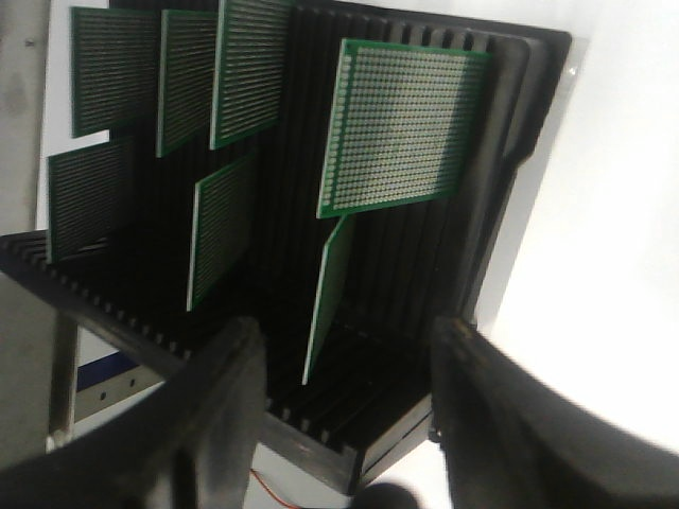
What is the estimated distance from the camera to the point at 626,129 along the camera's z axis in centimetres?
22.0

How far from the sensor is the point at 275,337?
0.254 m

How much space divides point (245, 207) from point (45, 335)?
12.64 inches

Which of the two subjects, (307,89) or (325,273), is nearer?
(325,273)

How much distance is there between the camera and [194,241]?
0.721 ft

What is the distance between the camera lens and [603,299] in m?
0.234

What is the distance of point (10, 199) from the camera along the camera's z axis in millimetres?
413

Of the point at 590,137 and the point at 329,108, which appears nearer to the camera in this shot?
the point at 590,137

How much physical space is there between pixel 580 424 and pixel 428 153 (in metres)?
0.150

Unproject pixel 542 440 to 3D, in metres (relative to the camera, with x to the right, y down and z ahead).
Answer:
(0.025, 0.026, 0.065)

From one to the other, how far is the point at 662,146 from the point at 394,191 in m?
0.112

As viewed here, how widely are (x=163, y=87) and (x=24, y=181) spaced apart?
0.273 m

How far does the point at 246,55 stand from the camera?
21.4cm

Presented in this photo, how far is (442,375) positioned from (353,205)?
0.097m

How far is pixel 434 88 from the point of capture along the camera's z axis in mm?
197

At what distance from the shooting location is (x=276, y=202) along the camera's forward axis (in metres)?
0.280

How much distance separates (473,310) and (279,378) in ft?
0.312

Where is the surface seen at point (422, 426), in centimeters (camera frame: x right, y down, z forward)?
(3.9, 9.2, 25.0)

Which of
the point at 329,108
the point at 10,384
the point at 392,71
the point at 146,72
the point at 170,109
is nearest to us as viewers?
the point at 392,71

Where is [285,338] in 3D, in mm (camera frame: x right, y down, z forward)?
(-27, 52, 255)

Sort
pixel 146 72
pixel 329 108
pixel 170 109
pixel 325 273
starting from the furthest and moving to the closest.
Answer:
1. pixel 146 72
2. pixel 329 108
3. pixel 170 109
4. pixel 325 273

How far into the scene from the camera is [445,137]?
0.695 feet

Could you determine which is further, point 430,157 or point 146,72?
point 146,72
